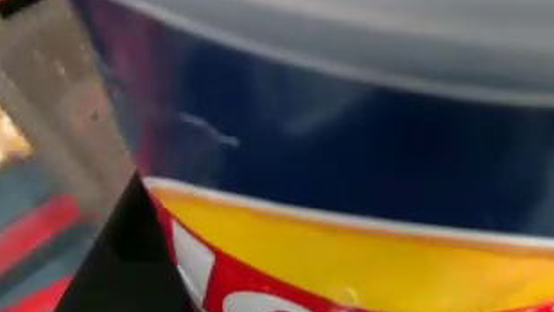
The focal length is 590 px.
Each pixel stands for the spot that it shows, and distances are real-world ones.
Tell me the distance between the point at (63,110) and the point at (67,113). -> 0.4 cm
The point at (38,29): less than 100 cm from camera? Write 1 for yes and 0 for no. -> 1
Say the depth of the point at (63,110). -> 43.7 cm
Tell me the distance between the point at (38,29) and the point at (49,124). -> 7.3 cm
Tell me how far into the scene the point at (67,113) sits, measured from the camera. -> 43.7 cm
